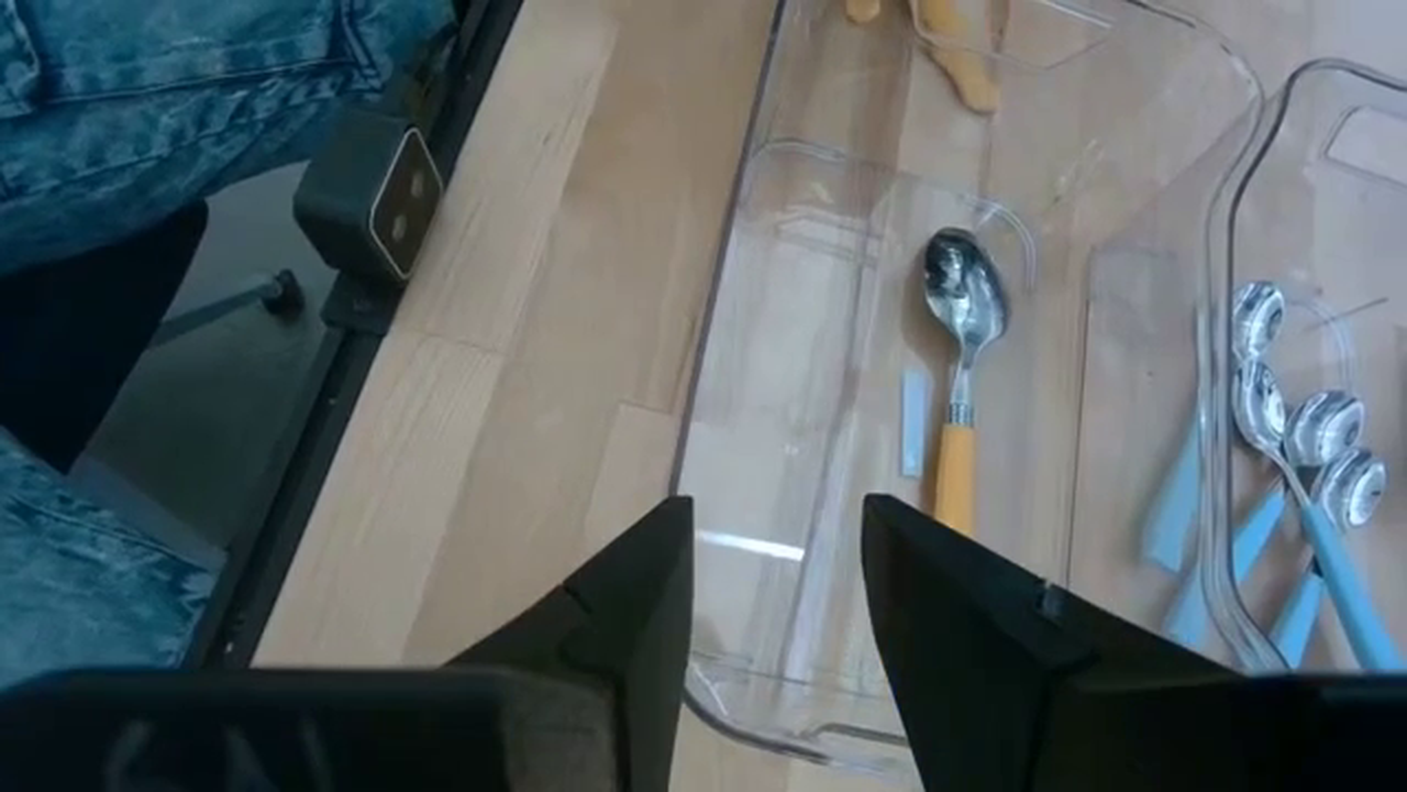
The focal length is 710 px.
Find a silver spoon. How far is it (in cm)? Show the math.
Location: (964, 295)
Opposite edges: (963, 231), (976, 508)
Apparent size = sqrt((976 - 963)^2 + (508 - 231)^2) = 277 px
Physical size: about 12.2 cm
Distance = focal length * physical size / apparent size = 710 * 12.2 / 277 = 31.3 cm
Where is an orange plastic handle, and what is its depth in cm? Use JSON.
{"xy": [955, 487], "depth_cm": 27.8}
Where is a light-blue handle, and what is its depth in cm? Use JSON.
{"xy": [1183, 623], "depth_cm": 28.7}
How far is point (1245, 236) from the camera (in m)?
0.357
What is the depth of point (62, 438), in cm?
53.5
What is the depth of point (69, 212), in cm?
49.2
